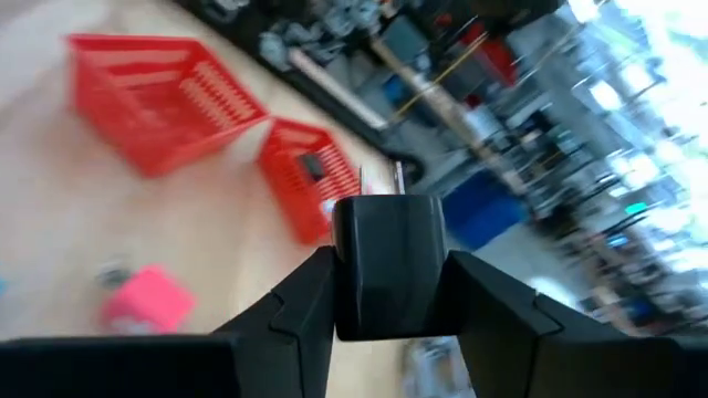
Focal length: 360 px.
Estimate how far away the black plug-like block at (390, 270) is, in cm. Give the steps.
Actual size ~ 3.6 cm
Opposite edges: (388, 196), (392, 337)
Apparent size = sqrt((392 - 388)**2 + (337 - 196)**2) = 141 px
Distance from the camera = focal length * actual size / apparent size = 360 * 3.6 / 141 = 9.2 cm
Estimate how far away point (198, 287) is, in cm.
27.4
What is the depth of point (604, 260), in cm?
460.0
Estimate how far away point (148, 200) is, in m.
0.288
